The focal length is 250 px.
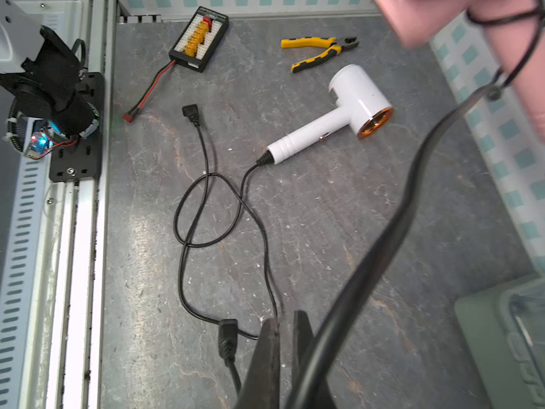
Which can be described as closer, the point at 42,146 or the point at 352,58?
the point at 42,146

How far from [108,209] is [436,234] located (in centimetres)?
55.0

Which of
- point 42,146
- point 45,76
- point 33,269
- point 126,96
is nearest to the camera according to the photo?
point 45,76

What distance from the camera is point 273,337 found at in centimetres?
8.5

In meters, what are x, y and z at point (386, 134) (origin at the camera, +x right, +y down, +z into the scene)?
(0.229, -0.130, 0.493)

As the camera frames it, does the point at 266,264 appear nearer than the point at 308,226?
Yes

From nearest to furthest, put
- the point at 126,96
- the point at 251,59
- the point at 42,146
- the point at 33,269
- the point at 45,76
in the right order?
the point at 45,76 → the point at 33,269 → the point at 42,146 → the point at 126,96 → the point at 251,59

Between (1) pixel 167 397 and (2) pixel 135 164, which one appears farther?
(2) pixel 135 164

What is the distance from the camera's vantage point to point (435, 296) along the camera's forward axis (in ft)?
1.341

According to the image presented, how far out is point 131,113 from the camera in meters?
0.444

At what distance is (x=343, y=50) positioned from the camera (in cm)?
54.0

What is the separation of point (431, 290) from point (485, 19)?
35.9cm

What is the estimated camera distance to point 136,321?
0.362 metres

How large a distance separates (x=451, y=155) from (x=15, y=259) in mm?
751

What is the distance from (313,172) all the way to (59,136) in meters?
0.421

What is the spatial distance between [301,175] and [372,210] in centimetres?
13.9

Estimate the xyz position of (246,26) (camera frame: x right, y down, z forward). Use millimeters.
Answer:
(-55, -364, 542)

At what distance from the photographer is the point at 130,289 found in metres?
0.372

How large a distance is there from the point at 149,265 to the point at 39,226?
0.170 m

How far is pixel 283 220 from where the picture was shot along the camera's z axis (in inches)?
16.66

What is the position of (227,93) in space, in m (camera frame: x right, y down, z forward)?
(-0.088, -0.202, 0.486)

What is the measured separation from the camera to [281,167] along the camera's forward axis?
0.450 meters

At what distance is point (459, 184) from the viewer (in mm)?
475
